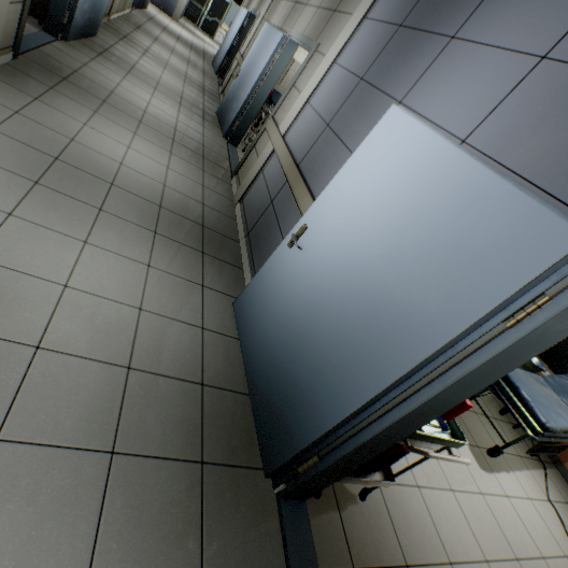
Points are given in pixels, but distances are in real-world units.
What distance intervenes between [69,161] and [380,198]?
2.91 metres

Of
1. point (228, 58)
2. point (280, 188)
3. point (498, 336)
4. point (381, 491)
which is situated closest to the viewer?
point (498, 336)

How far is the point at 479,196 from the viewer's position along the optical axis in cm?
156

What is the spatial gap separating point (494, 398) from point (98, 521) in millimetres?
5752

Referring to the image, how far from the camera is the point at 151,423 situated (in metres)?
1.99

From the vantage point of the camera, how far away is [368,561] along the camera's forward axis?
2261 mm

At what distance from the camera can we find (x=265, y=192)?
159 inches

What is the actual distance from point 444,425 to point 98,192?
334cm

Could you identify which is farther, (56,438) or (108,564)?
(56,438)

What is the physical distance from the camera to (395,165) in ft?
6.62

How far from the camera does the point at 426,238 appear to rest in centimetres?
172

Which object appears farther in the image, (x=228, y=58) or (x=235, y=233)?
(x=228, y=58)

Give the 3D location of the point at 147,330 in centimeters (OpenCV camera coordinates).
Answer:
(-95, 32, 240)

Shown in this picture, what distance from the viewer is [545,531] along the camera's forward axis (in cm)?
378

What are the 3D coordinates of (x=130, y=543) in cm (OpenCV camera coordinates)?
(-68, 115, 158)

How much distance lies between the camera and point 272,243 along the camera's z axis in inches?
134

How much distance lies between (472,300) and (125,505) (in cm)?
182

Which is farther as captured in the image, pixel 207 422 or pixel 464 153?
pixel 207 422

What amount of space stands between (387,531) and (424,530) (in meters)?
0.42

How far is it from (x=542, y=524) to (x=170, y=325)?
4358mm

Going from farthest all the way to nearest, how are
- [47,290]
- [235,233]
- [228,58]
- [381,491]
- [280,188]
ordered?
1. [228,58]
2. [235,233]
3. [280,188]
4. [381,491]
5. [47,290]

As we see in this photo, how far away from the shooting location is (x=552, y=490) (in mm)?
4549

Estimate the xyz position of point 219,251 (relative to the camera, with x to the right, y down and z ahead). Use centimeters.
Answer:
(-69, -36, 367)
